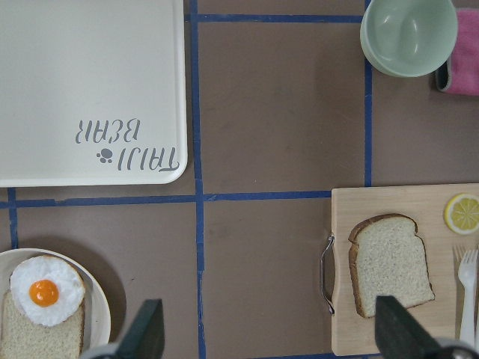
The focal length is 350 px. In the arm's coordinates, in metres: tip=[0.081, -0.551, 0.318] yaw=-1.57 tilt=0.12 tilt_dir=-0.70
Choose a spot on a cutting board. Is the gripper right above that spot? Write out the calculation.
Cutting board: at (421, 202)
Where the gripper would land: (232, 217)
Error right in the picture ≈ 0.263 m
Error up in the picture ≈ 0.014 m
Picture right, in the arm's axes = (cos(yaw), sin(yaw)) = (cos(-1.57), sin(-1.57)) = (0.001, -1.000)
Picture up, in the arm's axes = (-sin(yaw), cos(yaw)) = (1.000, 0.001)
Move = error right × picture right + error up × picture up = 0.263 × (0.001, -1.000) + 0.014 × (1.000, 0.001) = (0.014, -0.263) m
New position = tip + move = (0.081, -0.551) + (0.014, -0.263) = (0.095, -0.814) m
Distance to move = √(0.014² + (-0.263)²) = 0.263 m
Lined up (within 0.02 m)? 0.263 ≥ 0.02, so no
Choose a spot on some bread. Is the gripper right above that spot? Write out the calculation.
Bread: at (388, 265)
Where the gripper would land: (232, 217)
Error right in the picture ≈ 0.215 m
Error up in the picture ≈ -0.074 m
Picture right, in the arm's axes = (cos(yaw), sin(yaw)) = (cos(-1.57), sin(-1.57)) = (0.001, -1.000)
Picture up, in the arm's axes = (-sin(yaw), cos(yaw)) = (1.000, 0.001)
Move = error right × picture right + error up × picture up = 0.215 × (0.001, -1.000) + (-0.074) × (1.000, 0.001) = (-0.074, -0.215) m
New position = tip + move = (0.081, -0.551) + (-0.074, -0.215) = (0.007, -0.766) m
Distance to move = √((-0.074)² + (-0.215)²) = 0.227 m
Lined up (within 0.02 m)? 0.227 ≥ 0.02, so no
